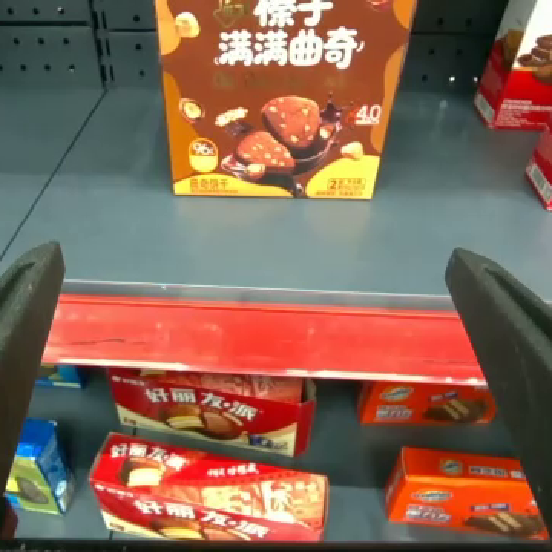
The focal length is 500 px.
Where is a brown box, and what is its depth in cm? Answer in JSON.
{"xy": [281, 68], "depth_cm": 28.6}
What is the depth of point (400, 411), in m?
0.675
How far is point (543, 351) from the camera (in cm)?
9.0
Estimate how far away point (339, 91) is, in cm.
29.3
